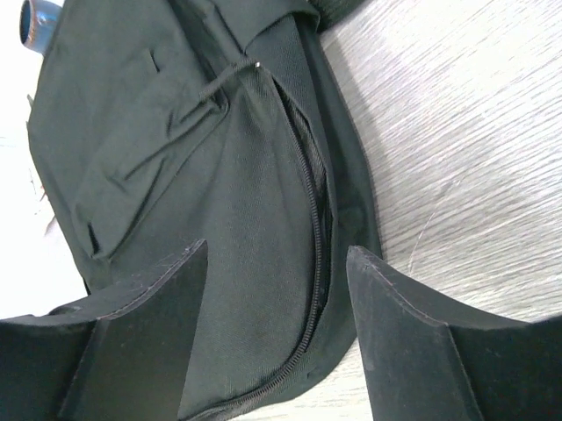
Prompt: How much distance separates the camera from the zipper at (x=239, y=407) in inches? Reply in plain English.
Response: From where the picture was taken, the zipper at (x=239, y=407) is about 8.1 inches away.

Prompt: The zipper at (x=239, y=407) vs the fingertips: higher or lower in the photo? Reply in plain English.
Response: The zipper at (x=239, y=407) is lower in the photo.

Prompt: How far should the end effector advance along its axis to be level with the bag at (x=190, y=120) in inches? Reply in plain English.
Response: Depth-wise, along the approach, the bag at (x=190, y=120) lies in front of the fingers by 5.0 inches.

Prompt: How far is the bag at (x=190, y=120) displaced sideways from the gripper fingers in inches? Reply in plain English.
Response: The lateral move that lines the hand up with the bag at (x=190, y=120) is 2.5 inches left.

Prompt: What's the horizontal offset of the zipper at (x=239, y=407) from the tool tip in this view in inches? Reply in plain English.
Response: In the left-right direction, the zipper at (x=239, y=407) is displaced from the claw by 0.9 inches left.

